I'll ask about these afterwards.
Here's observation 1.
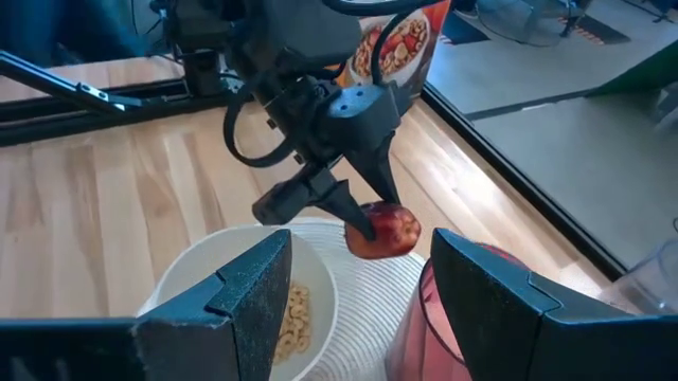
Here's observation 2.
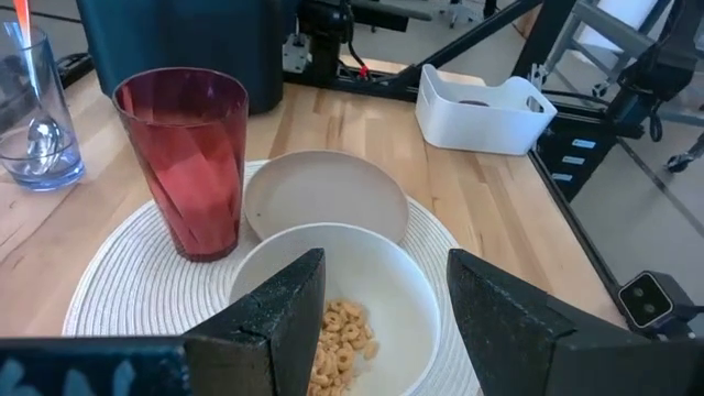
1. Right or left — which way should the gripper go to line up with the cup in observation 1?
right
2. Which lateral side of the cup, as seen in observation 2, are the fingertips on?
right
